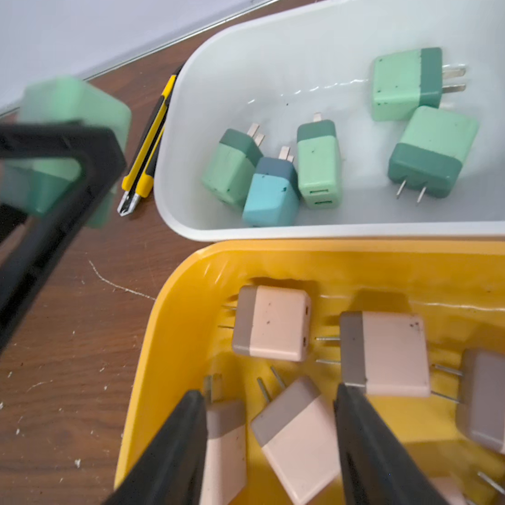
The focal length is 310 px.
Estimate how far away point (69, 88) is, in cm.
11.7
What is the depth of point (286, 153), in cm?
25.2
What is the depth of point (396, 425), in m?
0.18
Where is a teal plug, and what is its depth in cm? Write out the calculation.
Pixel: (408, 76)
Opposite edges: (412, 50), (420, 105)
Span in the image = √((420 - 412)² + (105 - 50)²) = 56 px
Real span ≈ 3.9 cm
Depth = focal length × real span / span in the image = 310 × 3.9 / 56 = 21.6 cm
